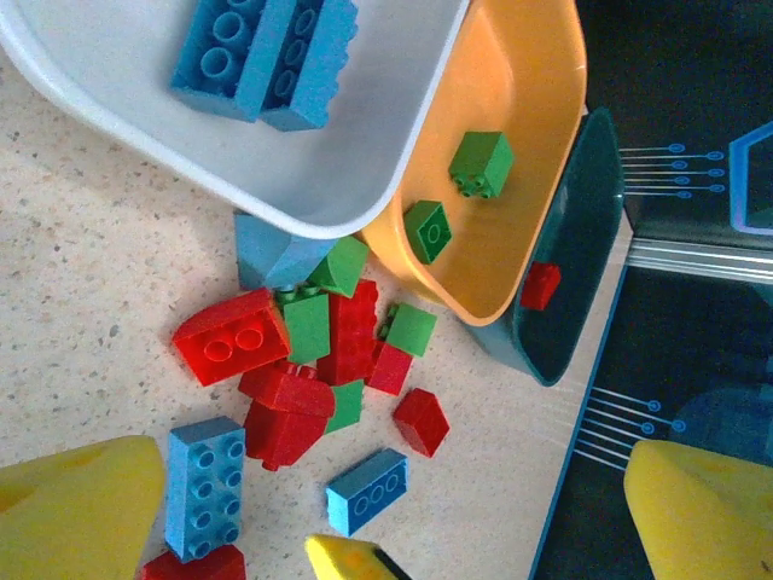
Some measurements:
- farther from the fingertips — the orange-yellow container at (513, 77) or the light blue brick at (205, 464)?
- The orange-yellow container
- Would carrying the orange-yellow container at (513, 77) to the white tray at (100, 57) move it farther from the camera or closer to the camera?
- Closer
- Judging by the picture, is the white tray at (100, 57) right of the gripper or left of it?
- Left
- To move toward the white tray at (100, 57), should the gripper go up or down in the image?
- Up
